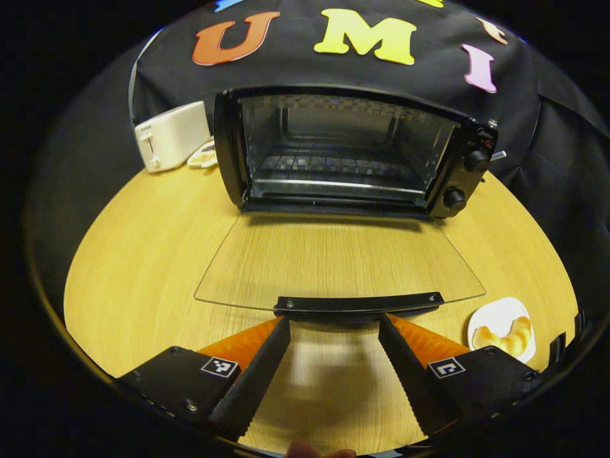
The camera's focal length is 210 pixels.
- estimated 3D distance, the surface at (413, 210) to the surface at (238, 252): 23 centimeters
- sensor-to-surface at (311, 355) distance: 15 centimeters
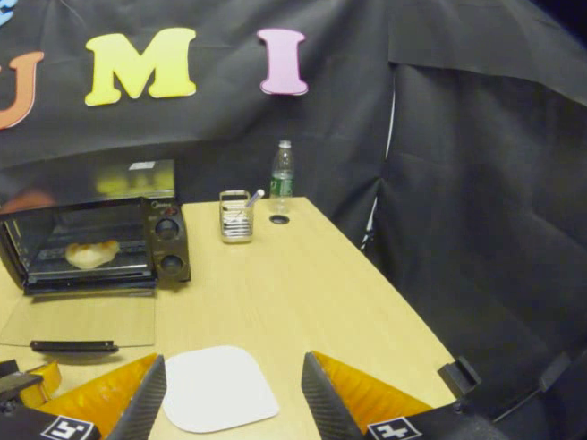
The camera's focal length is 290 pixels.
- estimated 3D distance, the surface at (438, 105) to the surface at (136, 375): 110 centimeters
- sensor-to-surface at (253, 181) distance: 98 centimeters
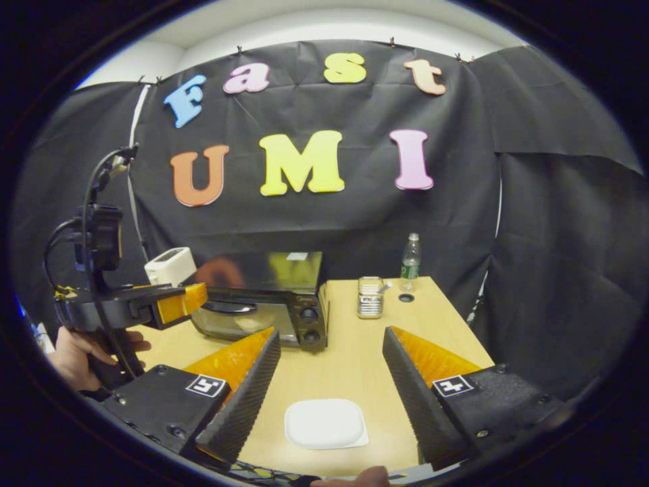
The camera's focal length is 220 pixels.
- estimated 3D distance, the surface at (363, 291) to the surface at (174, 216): 88 centimeters
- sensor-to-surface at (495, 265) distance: 82 centimeters
